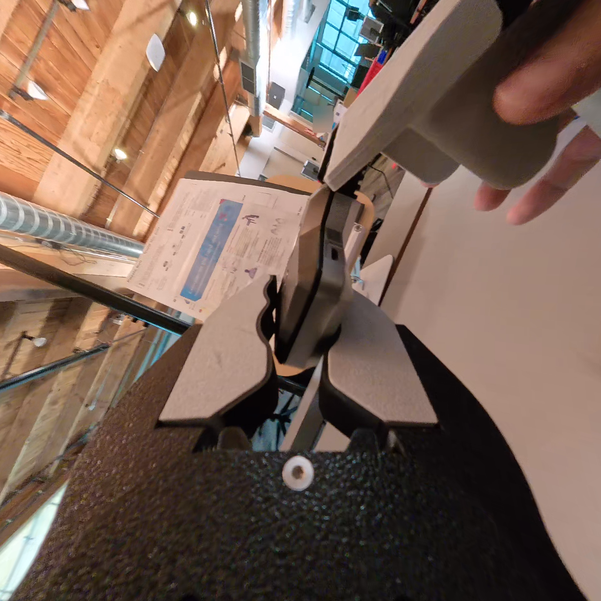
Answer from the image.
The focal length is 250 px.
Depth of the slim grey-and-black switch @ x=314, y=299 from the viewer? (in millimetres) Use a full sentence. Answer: The camera is separated from the slim grey-and-black switch @ x=314, y=299 by 78 mm.
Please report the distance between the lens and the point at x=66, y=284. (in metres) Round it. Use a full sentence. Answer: The depth of the point at x=66, y=284 is 0.73 m.
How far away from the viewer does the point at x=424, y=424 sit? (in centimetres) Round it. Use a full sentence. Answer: In camera coordinates, the point at x=424, y=424 has a depth of 6 cm.
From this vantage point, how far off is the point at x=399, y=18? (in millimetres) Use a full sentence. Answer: The distance between the lens and the point at x=399, y=18 is 2617 mm.
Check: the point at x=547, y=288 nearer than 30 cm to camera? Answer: yes
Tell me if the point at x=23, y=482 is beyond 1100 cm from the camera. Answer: no
